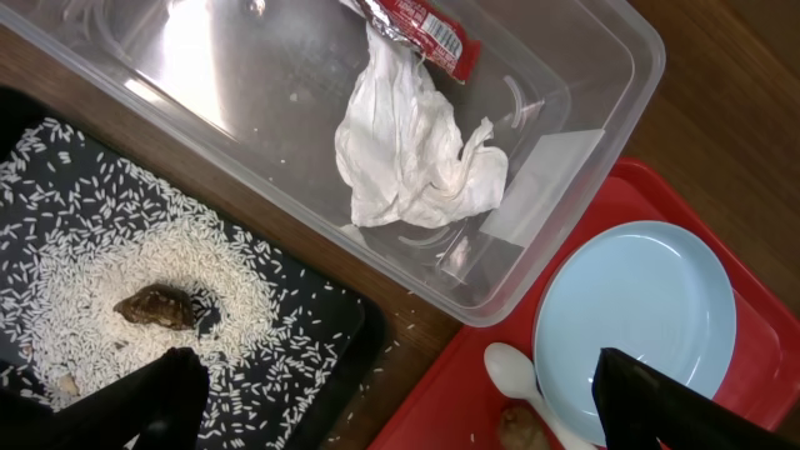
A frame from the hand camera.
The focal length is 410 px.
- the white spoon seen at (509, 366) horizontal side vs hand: Right.
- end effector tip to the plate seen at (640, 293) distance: 32 centimetres.
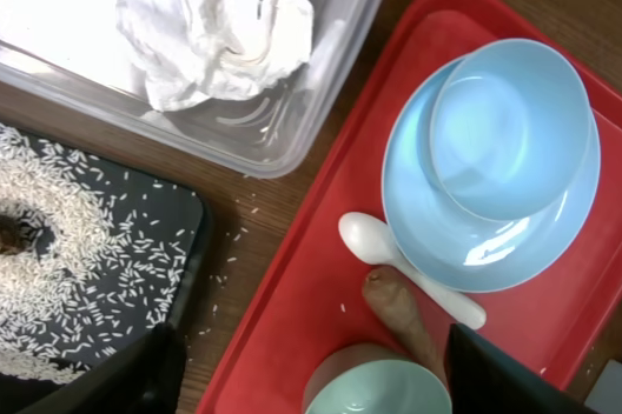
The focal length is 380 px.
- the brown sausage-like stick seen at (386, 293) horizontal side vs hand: Right.
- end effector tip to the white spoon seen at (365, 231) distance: 20 centimetres.
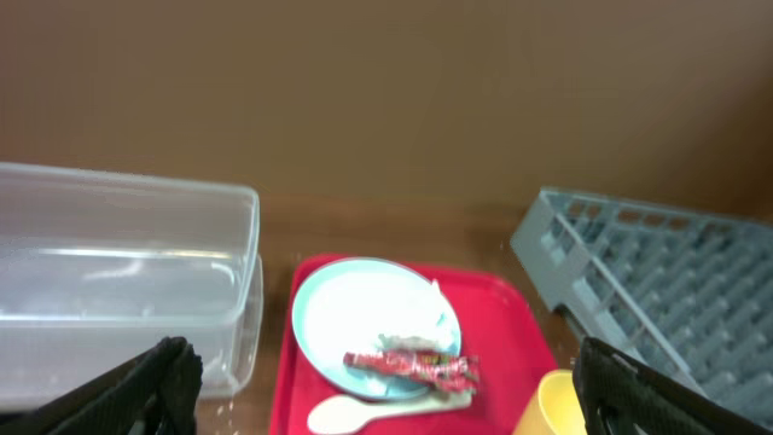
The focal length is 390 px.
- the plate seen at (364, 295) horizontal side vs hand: Left.
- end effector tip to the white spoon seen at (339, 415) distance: 29 centimetres.
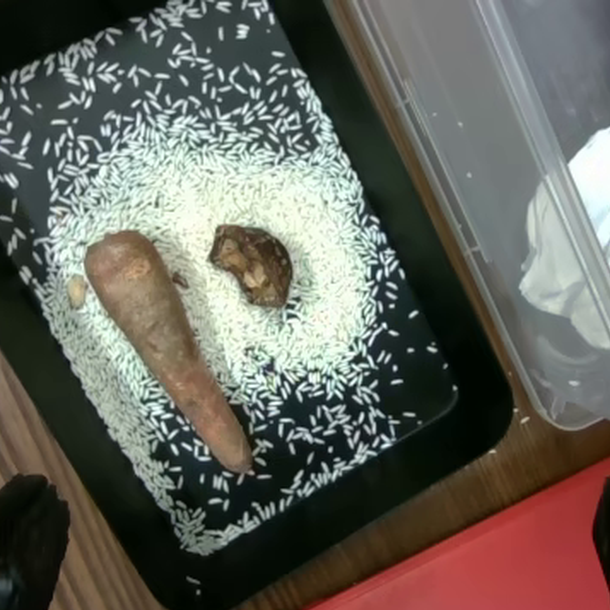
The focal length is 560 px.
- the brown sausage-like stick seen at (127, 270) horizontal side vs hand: Left.
